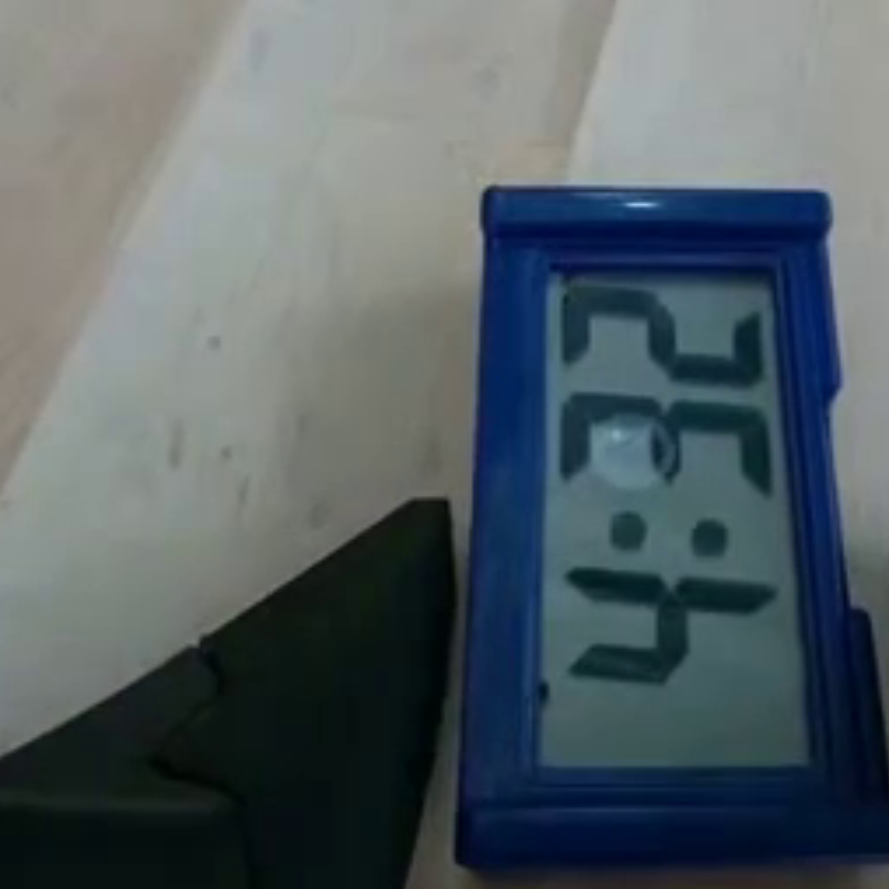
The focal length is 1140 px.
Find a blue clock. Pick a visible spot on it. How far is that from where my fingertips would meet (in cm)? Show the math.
Where the fingertips would meet: at (719, 568), depth ≈ 10.9 cm
Blue clock: at (684, 537), depth ≈ 9.8 cm
Ahead = object depth - fingertip depth = 9.8 - 10.9 = -1.1 cm
Right of the fingertips ≈ -0.4 cm
Down from the fingertips ≈ -0.4 cm
Distance = √(ahead² + right² + down²) = √((-1.1)² + (-0.4)² + (-0.4)²) = 1.2 cm
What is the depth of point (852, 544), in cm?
11.2
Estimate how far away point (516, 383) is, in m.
0.103
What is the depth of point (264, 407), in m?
0.118
